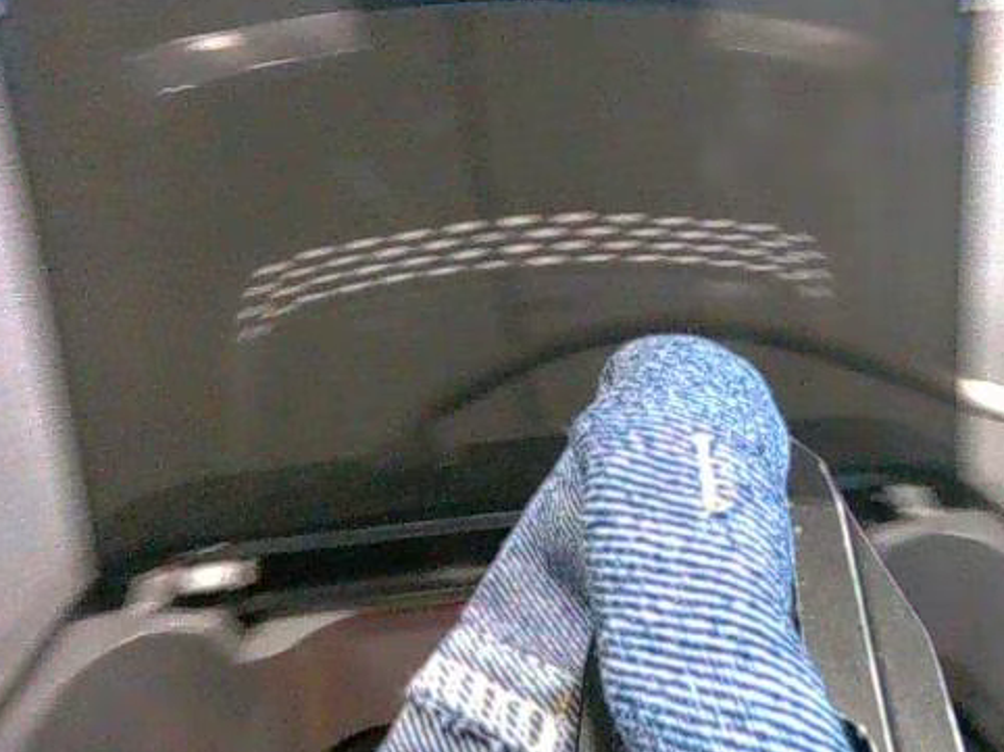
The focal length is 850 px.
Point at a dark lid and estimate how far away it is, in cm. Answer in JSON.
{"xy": [386, 144], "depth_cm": 35.4}
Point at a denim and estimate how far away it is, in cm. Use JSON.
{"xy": [650, 548], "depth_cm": 7.0}
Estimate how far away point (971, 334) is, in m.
0.435
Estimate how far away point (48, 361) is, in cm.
34.3
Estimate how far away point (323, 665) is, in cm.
37.9
